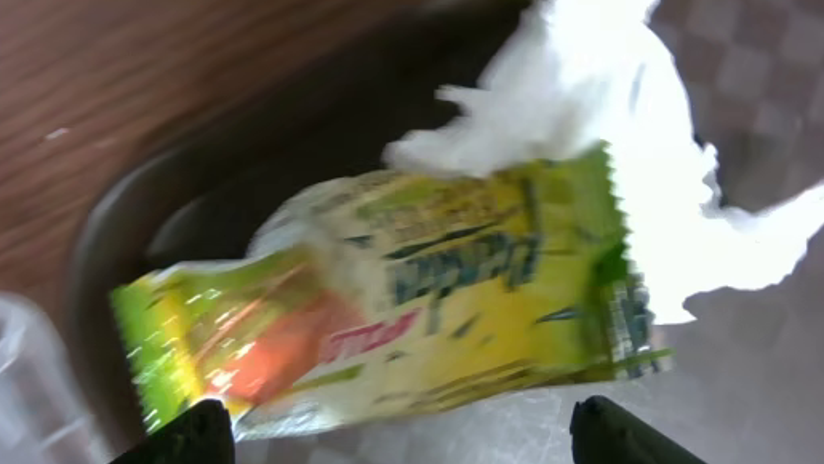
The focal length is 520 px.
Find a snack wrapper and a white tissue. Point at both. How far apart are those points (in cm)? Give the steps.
Snack wrapper: pixel (450, 296), depth ≈ 9.9 cm
White tissue: pixel (581, 87), depth ≈ 10.0 cm
Offset in the image plane ≈ 4.8 cm
Depth offset = 10.0 - 9.9 = 0.1 cm
Straight-line distance = √(offset in the image plane² + depth offset²) = √(4.8² + 0.1²) = 4.8 cm
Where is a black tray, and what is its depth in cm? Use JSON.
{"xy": [183, 210], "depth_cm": 14.1}
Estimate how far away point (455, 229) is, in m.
0.101
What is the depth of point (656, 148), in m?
0.110
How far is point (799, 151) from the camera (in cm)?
13.1
